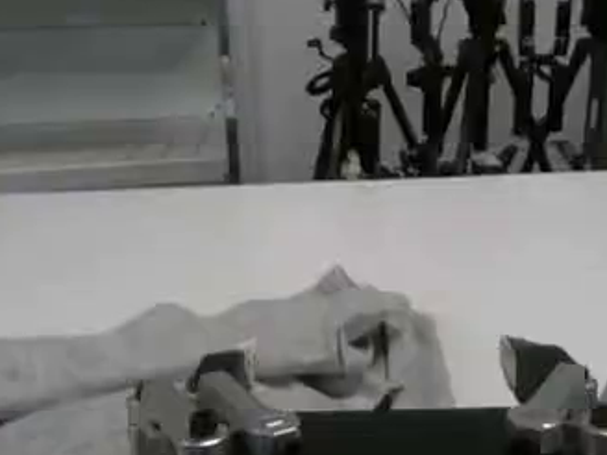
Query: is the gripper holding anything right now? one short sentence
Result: No, nothing is gripped between its open fingers.
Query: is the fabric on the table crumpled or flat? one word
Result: crumpled
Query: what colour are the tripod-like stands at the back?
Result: black
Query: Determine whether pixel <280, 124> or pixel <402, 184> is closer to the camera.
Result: pixel <402, 184>
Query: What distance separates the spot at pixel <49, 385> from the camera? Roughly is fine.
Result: 34 cm
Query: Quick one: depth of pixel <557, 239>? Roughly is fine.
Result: 51 cm
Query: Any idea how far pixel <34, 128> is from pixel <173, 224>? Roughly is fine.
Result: 91 cm
